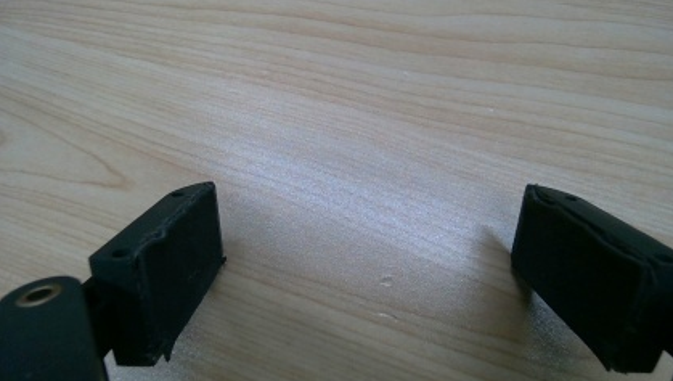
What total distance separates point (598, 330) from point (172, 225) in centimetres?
8.1

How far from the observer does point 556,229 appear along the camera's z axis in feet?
0.24

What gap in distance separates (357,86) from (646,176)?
0.325 ft

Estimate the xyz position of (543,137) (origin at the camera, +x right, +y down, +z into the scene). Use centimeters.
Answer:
(7.0, -1.8, 11.8)

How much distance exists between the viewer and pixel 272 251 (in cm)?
10.0

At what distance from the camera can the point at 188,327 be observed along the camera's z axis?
3.58 inches

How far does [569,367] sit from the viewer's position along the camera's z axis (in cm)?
8.6

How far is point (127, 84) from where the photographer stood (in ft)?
0.42

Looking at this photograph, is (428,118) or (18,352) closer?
(18,352)

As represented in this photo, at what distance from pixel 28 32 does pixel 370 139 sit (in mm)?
147

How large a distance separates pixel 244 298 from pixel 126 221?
0.04 meters

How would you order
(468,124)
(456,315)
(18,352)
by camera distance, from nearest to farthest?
1. (18,352)
2. (456,315)
3. (468,124)

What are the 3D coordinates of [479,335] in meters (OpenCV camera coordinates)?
(0.037, 0.037, 0.090)

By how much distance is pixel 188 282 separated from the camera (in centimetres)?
7.2

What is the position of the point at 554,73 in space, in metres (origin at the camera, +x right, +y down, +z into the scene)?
(0.083, -0.044, 0.131)

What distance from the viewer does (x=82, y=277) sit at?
0.10 meters

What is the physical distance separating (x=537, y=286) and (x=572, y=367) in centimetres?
2.6

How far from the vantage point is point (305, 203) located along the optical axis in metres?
0.11

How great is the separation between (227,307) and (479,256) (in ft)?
0.23

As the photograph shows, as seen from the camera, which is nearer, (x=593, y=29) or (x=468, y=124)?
(x=468, y=124)

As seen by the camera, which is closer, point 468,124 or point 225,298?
point 225,298

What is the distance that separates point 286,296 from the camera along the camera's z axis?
94mm

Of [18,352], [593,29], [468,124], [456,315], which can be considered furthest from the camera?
[593,29]
